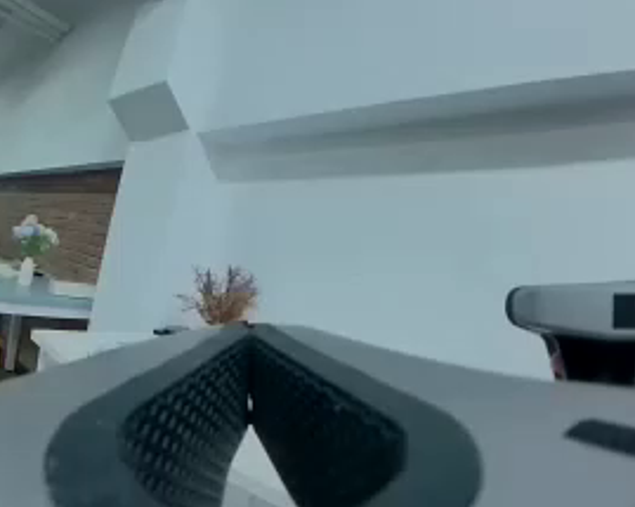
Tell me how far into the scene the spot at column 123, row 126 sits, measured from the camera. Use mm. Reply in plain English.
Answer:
The range from the camera to the spot at column 123, row 126 is 1306 mm.
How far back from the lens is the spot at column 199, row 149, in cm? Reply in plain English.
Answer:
The distance from the camera to the spot at column 199, row 149 is 122.7 cm.
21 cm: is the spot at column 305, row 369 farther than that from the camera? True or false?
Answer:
False.
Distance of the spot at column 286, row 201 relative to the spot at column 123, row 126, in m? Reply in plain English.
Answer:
In the real scene, the spot at column 123, row 126 and the spot at column 286, row 201 are separated by 0.816 m, point to point.
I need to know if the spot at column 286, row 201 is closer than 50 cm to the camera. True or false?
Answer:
False.
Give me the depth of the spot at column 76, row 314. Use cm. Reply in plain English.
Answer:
The camera sees the spot at column 76, row 314 at a depth of 128.4 cm.
